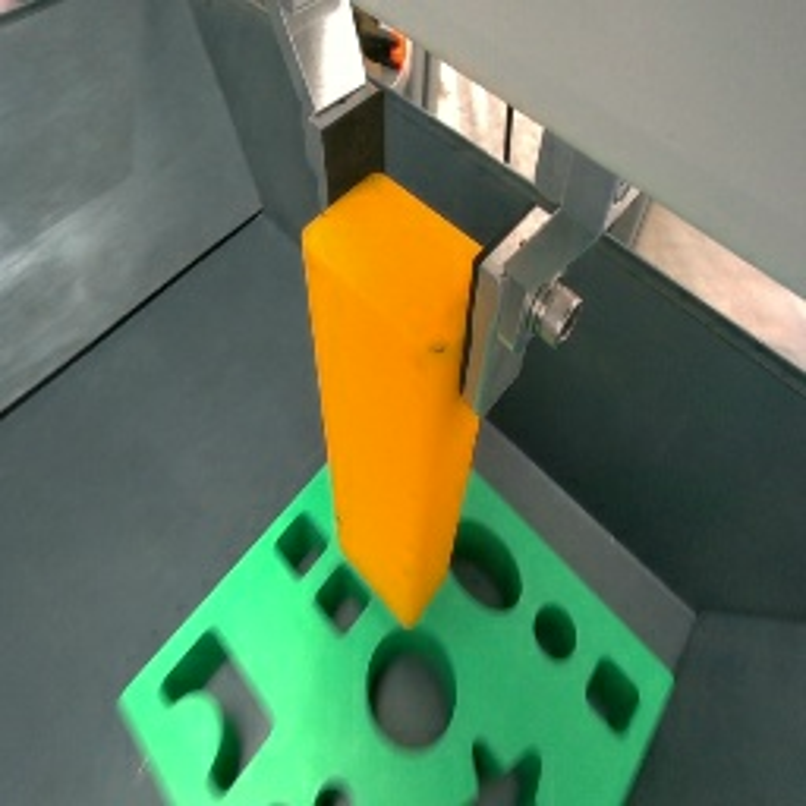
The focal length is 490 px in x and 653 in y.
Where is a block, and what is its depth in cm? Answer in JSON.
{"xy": [388, 275], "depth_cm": 13.5}
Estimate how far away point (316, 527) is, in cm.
33.6
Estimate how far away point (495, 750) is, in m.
0.269
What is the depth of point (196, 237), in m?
0.499
